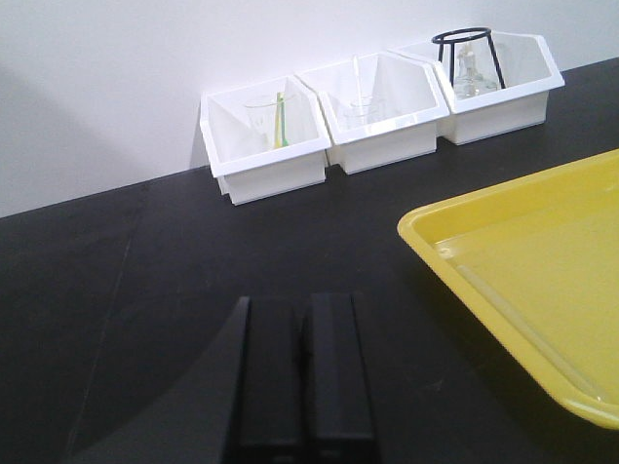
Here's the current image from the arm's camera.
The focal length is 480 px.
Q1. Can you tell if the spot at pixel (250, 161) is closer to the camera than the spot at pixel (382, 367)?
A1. no

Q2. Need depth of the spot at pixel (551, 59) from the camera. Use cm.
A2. 64 centimeters

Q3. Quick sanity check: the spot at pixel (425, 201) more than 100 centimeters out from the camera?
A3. no

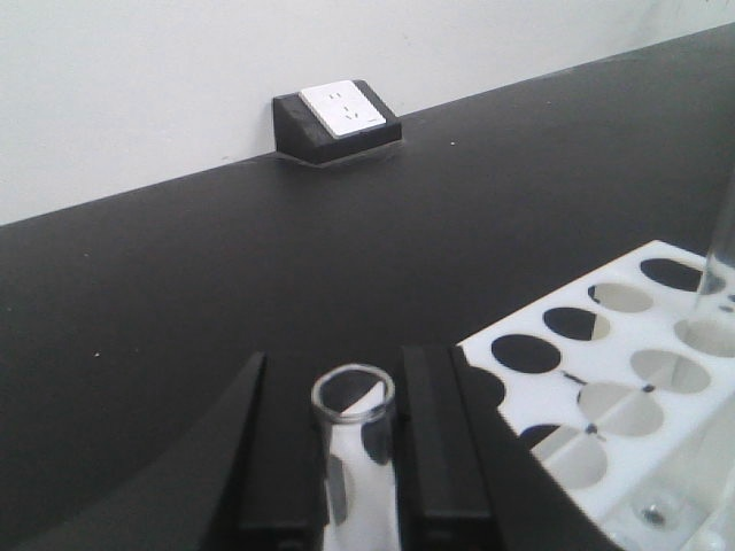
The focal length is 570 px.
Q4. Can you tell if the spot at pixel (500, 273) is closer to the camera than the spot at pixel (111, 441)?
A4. no

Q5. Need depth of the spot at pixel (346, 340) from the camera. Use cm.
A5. 37 centimeters

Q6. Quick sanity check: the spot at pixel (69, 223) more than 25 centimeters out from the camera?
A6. yes

